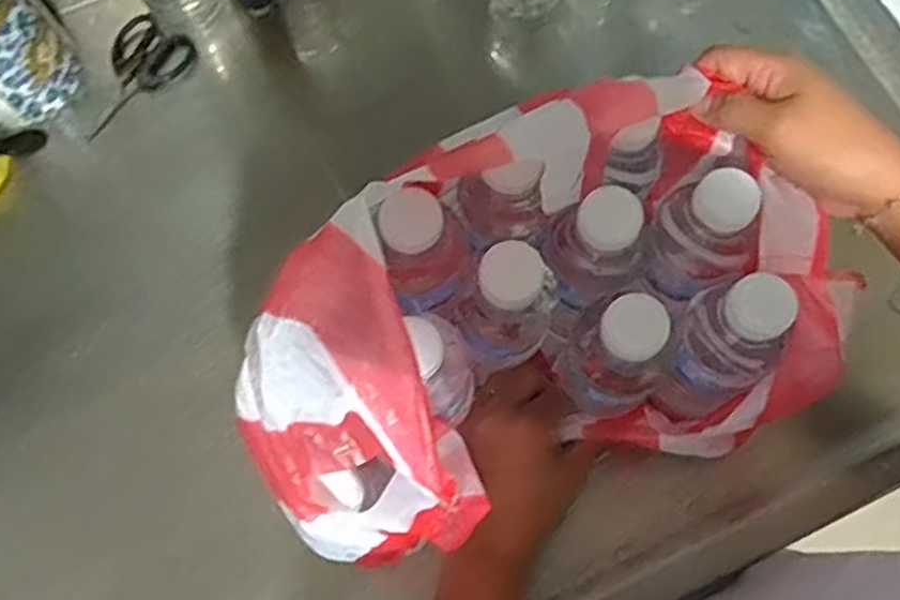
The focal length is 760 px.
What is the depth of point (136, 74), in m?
0.58
